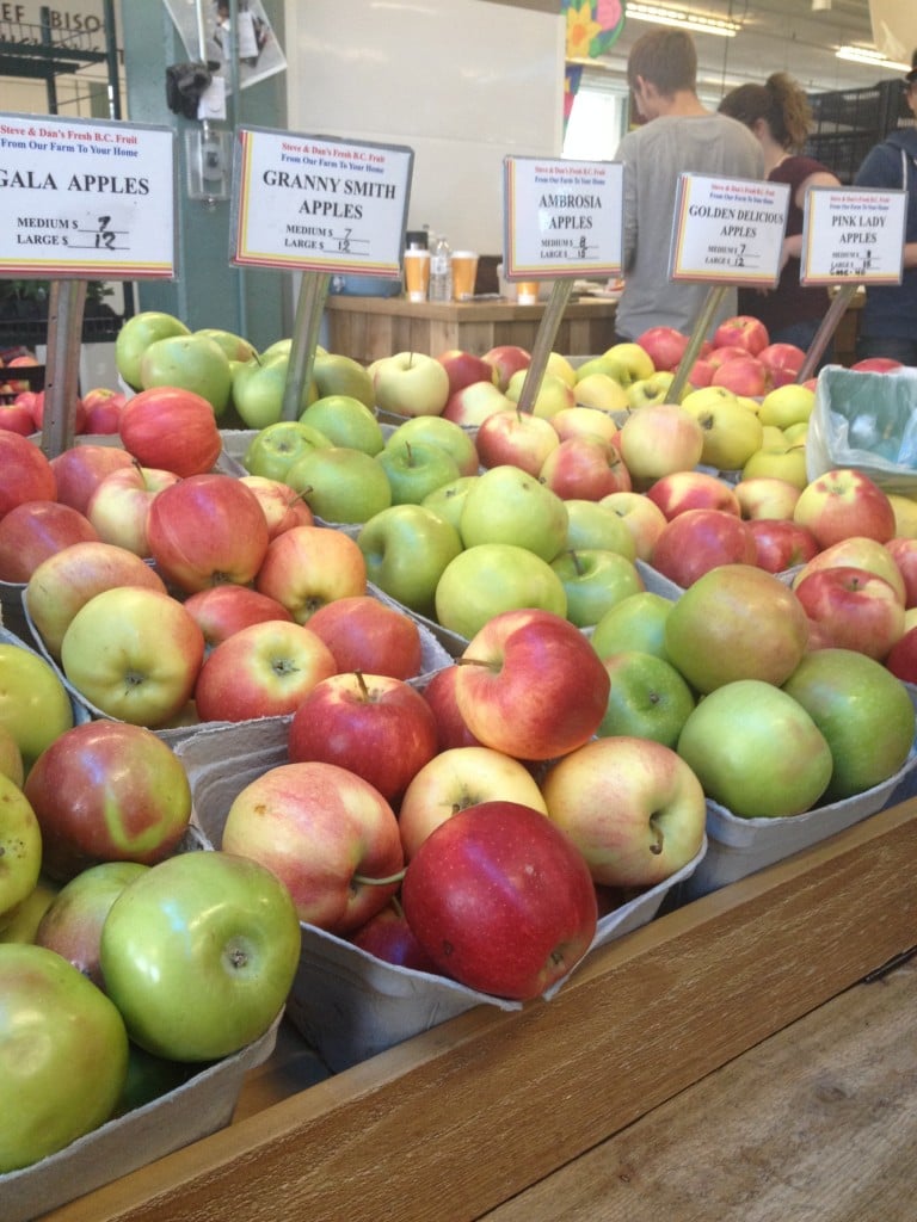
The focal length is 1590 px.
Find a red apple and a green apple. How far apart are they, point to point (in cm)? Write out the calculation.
Red apple: at (502, 900), depth ≈ 64.9 cm
Green apple: at (201, 954), depth ≈ 60.7 cm
Offset across the image ≈ 11.7 cm
Depth offset = 64.9 - 60.7 = 4.2 cm
Straight-line distance = sqrt(offset across the image^2 + depth offset^2) = sqrt(11.7^2 + 4.2^2) = 12.4 cm
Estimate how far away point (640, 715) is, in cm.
82.5
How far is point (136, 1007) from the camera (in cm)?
60.8
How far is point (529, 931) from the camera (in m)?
0.648
